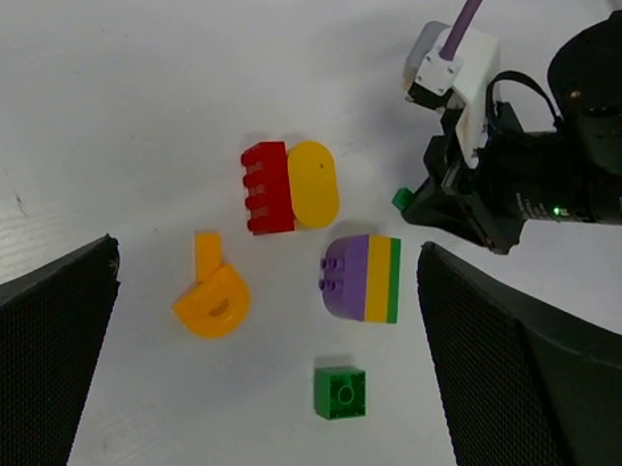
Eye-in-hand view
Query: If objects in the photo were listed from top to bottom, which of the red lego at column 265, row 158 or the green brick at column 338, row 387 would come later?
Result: the green brick
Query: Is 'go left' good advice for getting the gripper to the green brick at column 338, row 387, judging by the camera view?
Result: no
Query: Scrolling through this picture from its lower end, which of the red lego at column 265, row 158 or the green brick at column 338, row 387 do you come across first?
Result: the green brick
